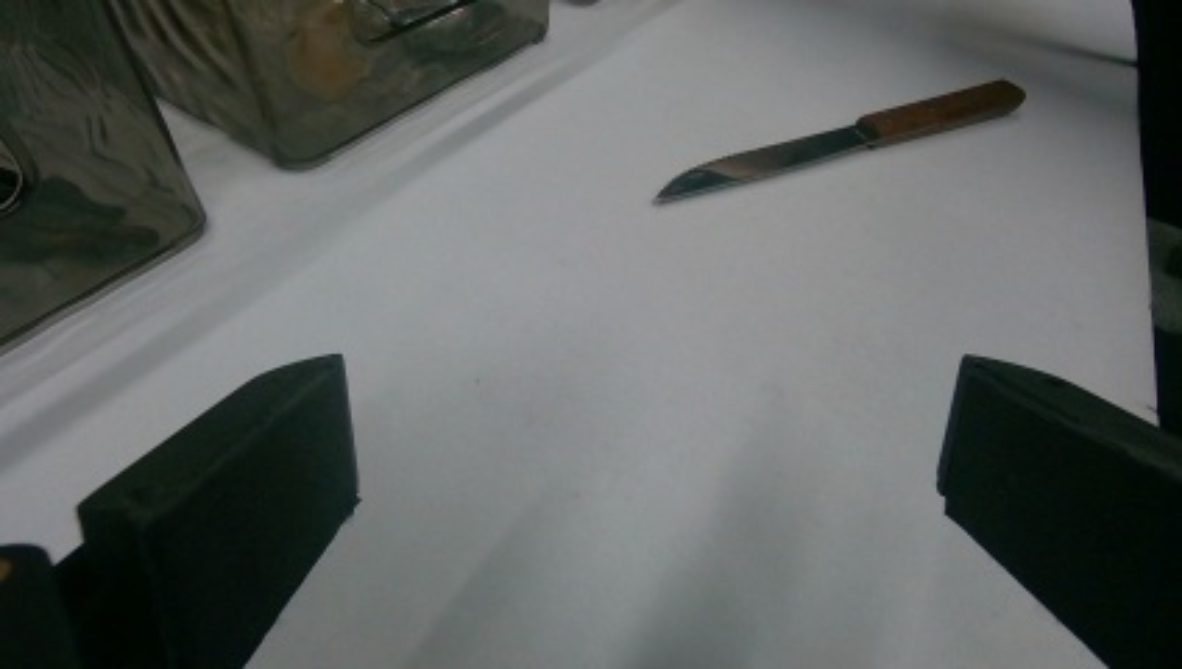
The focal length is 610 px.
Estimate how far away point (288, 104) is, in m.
0.19
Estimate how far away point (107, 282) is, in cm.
16.1
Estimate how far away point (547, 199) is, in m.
0.21
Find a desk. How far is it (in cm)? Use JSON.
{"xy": [628, 419], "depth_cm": 15.5}
